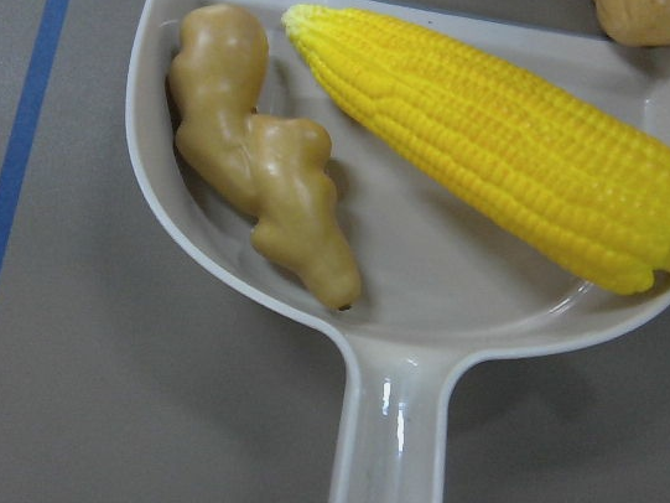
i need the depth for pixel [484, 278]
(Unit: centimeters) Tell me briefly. The depth is 24.3 cm.
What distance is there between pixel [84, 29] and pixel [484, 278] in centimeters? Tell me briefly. Best guess: 20.9 cm.
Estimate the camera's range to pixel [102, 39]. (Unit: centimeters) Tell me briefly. Pixel [102, 39] sits about 26.1 cm away.
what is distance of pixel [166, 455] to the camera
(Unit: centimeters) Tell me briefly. Roughly 22.2 cm from the viewpoint.
